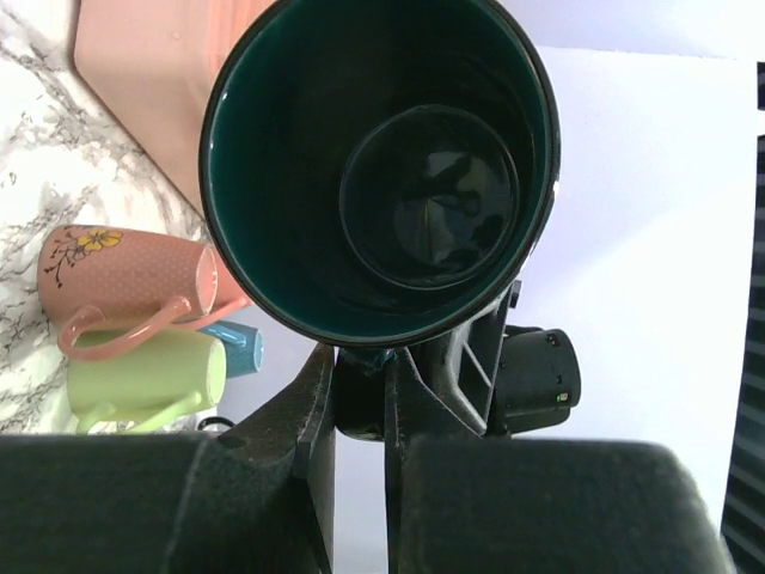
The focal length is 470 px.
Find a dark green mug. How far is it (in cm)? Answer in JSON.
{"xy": [380, 146], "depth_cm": 16.7}
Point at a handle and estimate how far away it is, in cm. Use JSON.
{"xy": [89, 316], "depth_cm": 32.4}
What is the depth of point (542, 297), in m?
0.82
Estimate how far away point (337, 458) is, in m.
0.09
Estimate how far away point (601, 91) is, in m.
0.80
